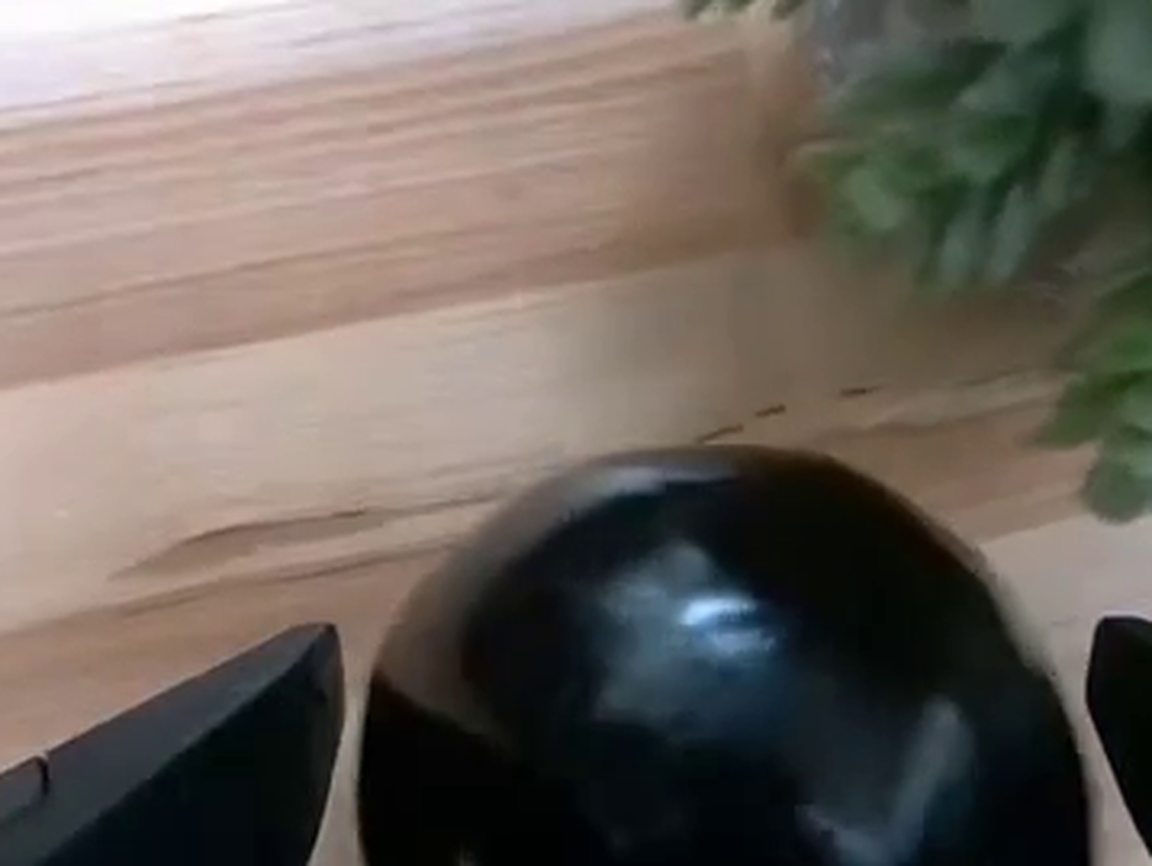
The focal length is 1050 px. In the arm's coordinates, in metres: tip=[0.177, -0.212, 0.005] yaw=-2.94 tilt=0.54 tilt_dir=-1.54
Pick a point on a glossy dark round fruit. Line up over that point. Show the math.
Glossy dark round fruit: at (728, 754)
Spot straight below the gripper: (736, 659)
Offset right in the image ≈ -0.007 m
Offset up in the image ≈ -0.008 m
Image right, in the arm's axes = (cos(yaw), sin(yaw)) = (cos(-2.94), sin(-2.94)) = (-0.980, -0.200)
Image up, in the arm's axes = (-sin(yaw), cos(yaw)) = (0.200, -0.980)
Move = offset right × image right + offset up × image up = -0.007 × (-0.980, -0.200) + (-0.008) × (0.200, -0.980) = (0.005, 0.009) m
Goal = tip + move = (0.177, -0.212) + (0.005, 0.009) = (0.182, -0.203) m
Length of the move = √(0.005² + 0.009²) = 0.010 m
Lined up before moving (within 0.02 m)? 0.010 < 0.02, so yes
